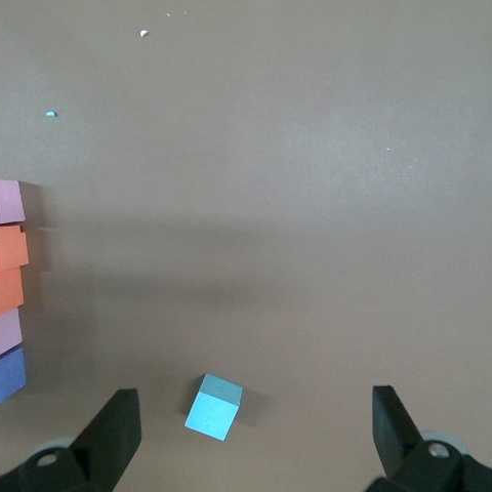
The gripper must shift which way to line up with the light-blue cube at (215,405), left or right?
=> left
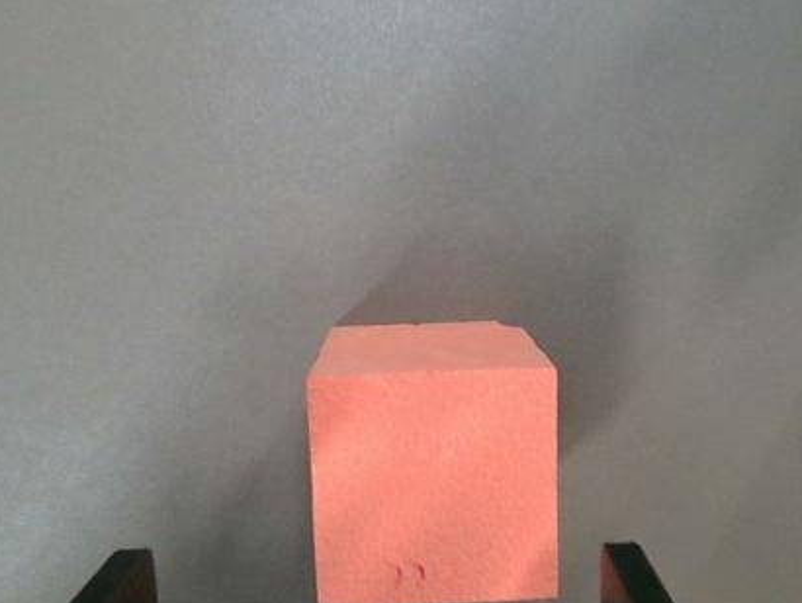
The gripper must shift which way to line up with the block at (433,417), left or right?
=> right
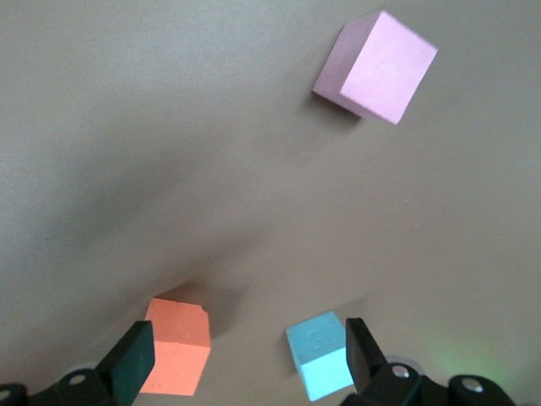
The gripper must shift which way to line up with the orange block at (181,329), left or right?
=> left
